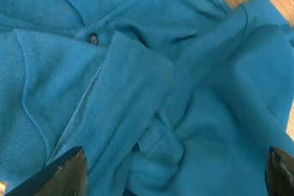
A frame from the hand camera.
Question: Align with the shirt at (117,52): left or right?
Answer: left

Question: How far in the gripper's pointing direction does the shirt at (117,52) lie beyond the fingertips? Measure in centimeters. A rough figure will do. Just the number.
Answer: 15

